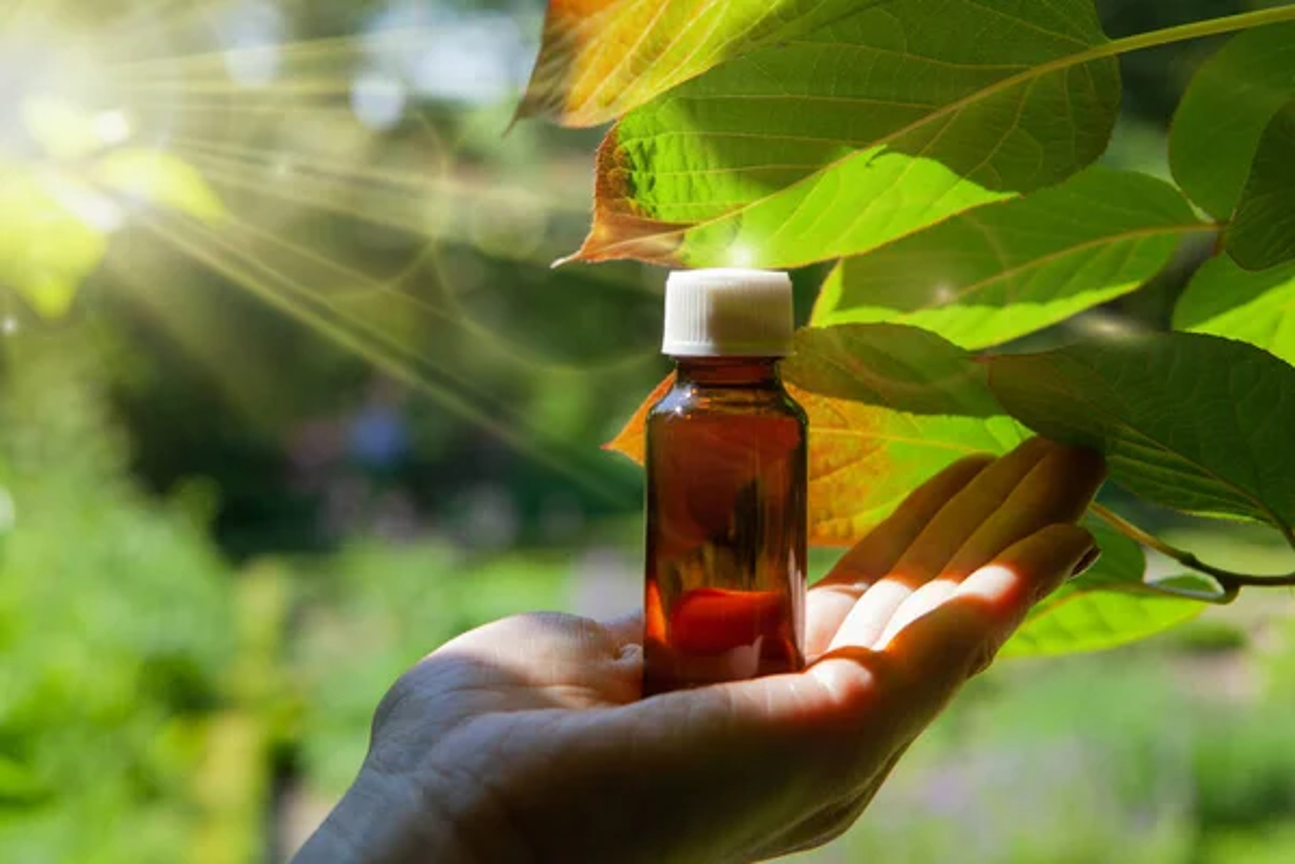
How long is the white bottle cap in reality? 2.9 centimetres
